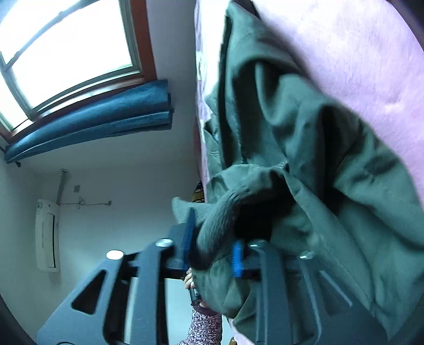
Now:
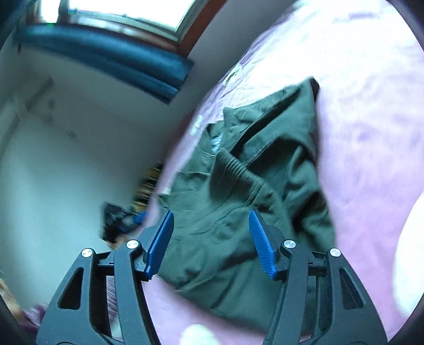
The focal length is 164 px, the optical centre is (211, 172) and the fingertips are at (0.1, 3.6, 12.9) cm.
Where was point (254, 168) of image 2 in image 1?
[246, 140]
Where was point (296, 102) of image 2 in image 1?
[233, 30]
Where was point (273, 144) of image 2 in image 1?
[235, 93]
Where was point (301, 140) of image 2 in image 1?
[251, 55]
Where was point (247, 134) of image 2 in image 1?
[221, 105]
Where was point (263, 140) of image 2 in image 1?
[229, 98]
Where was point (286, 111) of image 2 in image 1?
[229, 48]
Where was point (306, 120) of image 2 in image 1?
[244, 31]
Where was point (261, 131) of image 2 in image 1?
[225, 90]
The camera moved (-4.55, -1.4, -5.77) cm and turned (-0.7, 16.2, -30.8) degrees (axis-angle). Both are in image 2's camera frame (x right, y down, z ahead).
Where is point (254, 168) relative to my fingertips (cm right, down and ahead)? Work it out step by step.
Same point in image 1: (246, 140)
Lens distortion: small
Corrected for the turn = (246, 140) rotated by (0.7, -16.2, 30.8) degrees = (213, 149)
Disparity in x = 213 - 254 = -41 px
Pixels from centre = 213 - 211 = 2 px
Depth = (focal length * move right - pixels from centre * move ahead) / disparity = (164 * (-4.55) - 2 * (-5.77)) / (-41) = (-746.2 - (-11.54)) / (-41) = -734.66 / (-41) = 17.9 cm
Right of the camera = (x - centre x) * depth / focal length = (254 - 211) * 17.9 / 164 = 4.7 cm
Down from the camera = (y - centre y) * depth / focal length = (168 - 172) * 17.9 / 164 = -0.4 cm
From the fingertips = (right, down, depth) - fingertips = (4.7, -0.4, 17.9) - (0.1, 3.6, 12.9) = (4.6, -4.0, 5.0) cm
Would closing now pinch that exact spot? no
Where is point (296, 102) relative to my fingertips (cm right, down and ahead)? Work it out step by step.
Same point in image 1: (233, 30)
Lens distortion: too large to triangulate
Estimated depth ≈ 15.8 cm
Right of the camera ≈ 9.8 cm
Down from the camera ≈ -8.1 cm
From the fingertips = (right, down, depth) - fingertips = (9.8, -8.1, 15.8) - (0.1, 3.6, 12.9) = (9.7, -11.7, 2.9) cm
Would closing now pinch that exact spot? no
